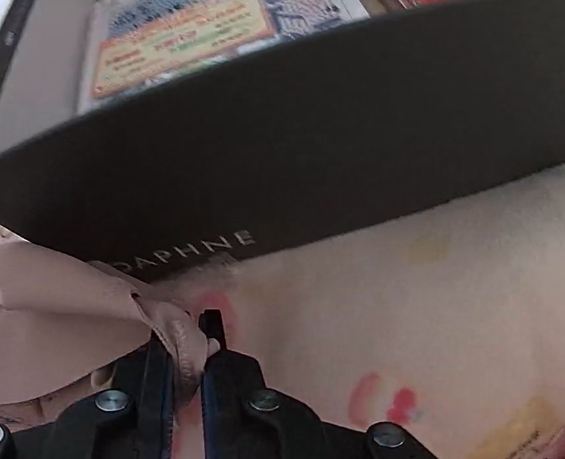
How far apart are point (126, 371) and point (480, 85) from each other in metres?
0.129

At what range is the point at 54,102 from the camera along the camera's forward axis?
0.595 ft

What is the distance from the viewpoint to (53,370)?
145 millimetres

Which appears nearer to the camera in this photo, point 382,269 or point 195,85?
point 195,85

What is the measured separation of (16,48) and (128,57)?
69mm

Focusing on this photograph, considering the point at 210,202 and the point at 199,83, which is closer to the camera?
the point at 199,83

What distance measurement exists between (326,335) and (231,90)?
0.351ft

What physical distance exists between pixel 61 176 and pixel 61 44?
14.4 centimetres

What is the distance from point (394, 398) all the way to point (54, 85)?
0.223m

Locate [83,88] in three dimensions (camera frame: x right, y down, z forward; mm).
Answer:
(-114, -84, 207)

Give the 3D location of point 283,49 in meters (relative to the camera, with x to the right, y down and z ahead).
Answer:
(0.002, -0.042, 0.088)

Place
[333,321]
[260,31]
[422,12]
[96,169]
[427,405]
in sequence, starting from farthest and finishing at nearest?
[260,31], [333,321], [427,405], [96,169], [422,12]

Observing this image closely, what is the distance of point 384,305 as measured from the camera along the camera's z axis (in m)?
0.162

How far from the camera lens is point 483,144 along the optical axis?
0.140m

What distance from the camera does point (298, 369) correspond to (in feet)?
0.524

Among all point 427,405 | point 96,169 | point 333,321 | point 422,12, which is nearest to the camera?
point 422,12

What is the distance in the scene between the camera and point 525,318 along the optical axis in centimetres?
13.9

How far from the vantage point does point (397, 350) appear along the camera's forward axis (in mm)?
150

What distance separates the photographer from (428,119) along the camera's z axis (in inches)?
4.78

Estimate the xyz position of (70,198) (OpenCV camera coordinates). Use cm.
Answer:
(-7.1, -1.0, 12.4)

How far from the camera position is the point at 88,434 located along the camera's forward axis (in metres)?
0.062

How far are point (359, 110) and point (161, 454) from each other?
100mm
